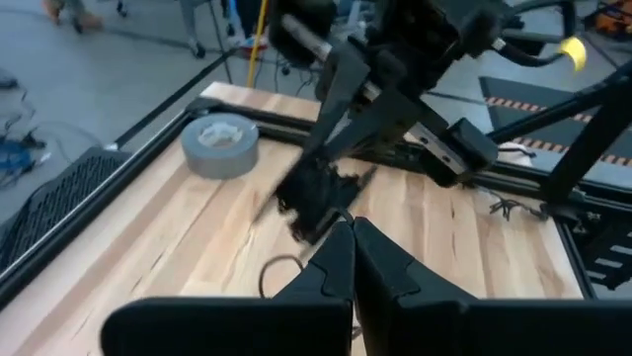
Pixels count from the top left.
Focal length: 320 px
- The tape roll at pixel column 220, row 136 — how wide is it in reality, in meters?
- It's about 0.124m across.
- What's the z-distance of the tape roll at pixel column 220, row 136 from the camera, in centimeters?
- 57.9cm, roughly.
